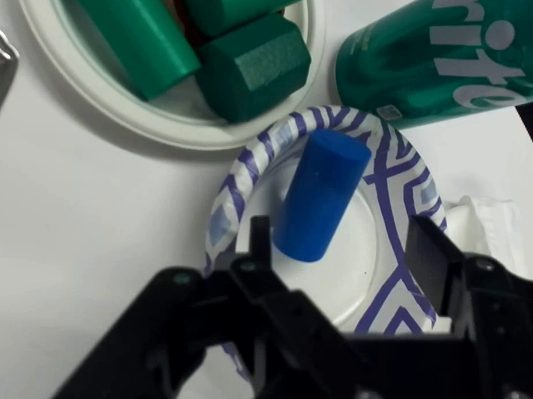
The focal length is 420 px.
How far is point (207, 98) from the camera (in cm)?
20.2
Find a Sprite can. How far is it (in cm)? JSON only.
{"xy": [442, 61], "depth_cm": 19.0}
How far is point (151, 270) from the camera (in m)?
0.195
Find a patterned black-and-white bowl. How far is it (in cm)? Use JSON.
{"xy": [396, 178], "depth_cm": 24.1}
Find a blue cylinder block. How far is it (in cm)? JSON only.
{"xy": [321, 194], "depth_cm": 19.2}
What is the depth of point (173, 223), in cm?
20.1
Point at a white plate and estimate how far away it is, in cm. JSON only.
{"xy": [143, 126], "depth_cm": 18.3}
